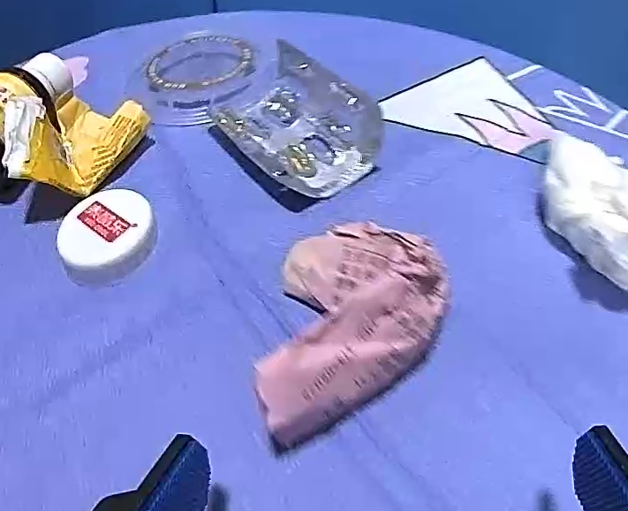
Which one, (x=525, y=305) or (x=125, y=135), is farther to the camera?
(x=125, y=135)

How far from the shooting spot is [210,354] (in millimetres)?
166

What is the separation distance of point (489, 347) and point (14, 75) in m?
0.230

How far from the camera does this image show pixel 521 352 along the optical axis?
0.161 m

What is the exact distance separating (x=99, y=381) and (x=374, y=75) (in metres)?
0.196

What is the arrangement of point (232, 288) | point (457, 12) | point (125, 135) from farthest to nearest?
point (457, 12)
point (125, 135)
point (232, 288)

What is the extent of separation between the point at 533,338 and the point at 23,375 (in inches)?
6.77

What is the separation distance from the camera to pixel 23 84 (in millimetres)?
214

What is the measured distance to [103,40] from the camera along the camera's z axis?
1.041 feet

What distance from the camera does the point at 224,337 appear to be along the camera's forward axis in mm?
170

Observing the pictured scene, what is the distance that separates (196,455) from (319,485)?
0.041m

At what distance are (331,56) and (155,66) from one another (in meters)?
0.095

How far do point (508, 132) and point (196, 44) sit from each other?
173 mm

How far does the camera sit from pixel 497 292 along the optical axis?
17.6 centimetres

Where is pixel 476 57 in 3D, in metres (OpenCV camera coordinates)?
(0.088, -0.112, 0.281)

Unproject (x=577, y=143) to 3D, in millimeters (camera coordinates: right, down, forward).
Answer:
(102, -46, 193)

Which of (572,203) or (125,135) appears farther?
(125,135)

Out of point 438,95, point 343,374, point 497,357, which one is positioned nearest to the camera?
point 343,374

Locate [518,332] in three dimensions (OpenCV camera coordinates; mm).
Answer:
(66, 25, 165)

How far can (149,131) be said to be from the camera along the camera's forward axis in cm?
24.4

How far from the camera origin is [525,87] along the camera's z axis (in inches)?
10.30

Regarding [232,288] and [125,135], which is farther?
[125,135]

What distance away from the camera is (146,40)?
1.016ft
